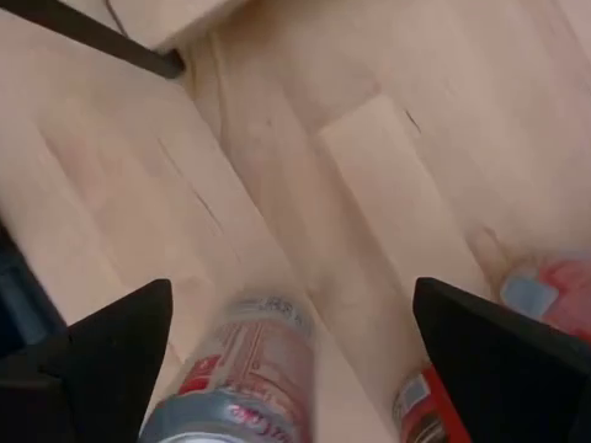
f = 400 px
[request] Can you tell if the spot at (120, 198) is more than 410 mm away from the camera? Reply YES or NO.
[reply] NO
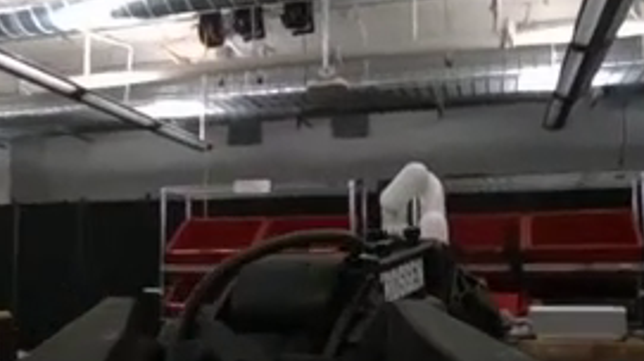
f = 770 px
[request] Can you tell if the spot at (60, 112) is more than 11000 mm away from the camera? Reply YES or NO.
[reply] NO
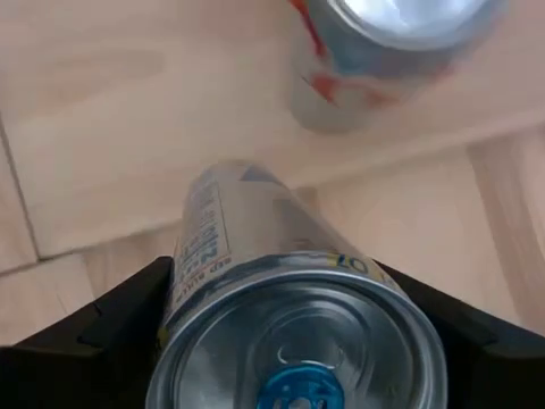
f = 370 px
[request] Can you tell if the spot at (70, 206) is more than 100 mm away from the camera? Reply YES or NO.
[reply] YES
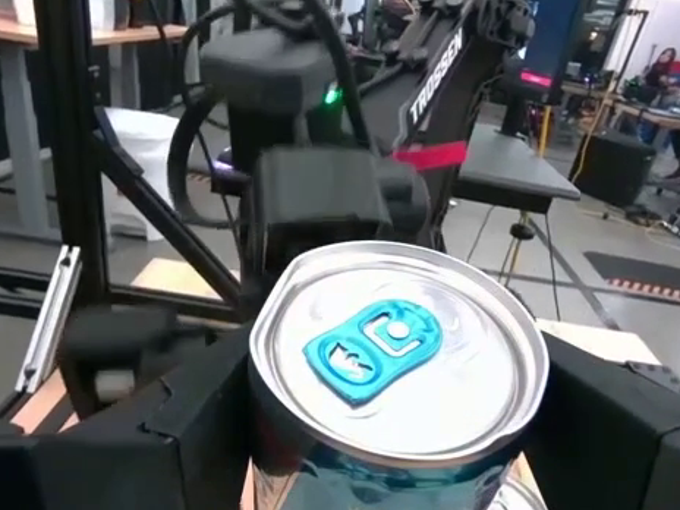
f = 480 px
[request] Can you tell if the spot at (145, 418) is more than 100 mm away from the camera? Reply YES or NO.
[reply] NO
